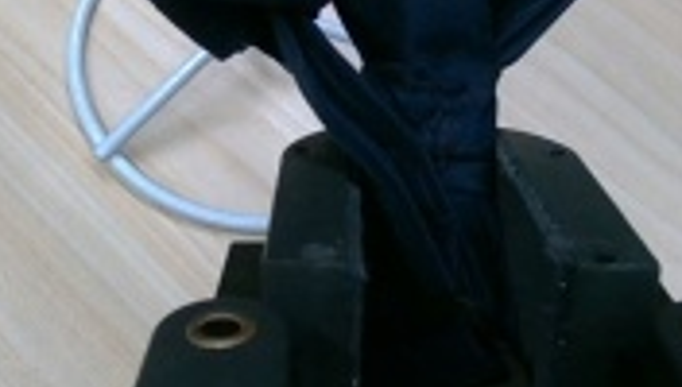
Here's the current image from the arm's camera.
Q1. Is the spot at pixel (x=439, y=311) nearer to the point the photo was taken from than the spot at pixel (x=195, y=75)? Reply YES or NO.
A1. YES

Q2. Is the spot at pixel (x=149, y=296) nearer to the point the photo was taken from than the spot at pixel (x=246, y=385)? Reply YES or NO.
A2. NO

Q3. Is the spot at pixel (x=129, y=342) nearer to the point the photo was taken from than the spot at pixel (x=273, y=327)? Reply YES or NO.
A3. NO

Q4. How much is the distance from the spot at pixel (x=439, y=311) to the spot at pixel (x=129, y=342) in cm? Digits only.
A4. 18.1

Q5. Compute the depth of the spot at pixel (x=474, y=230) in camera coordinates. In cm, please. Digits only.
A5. 9.5

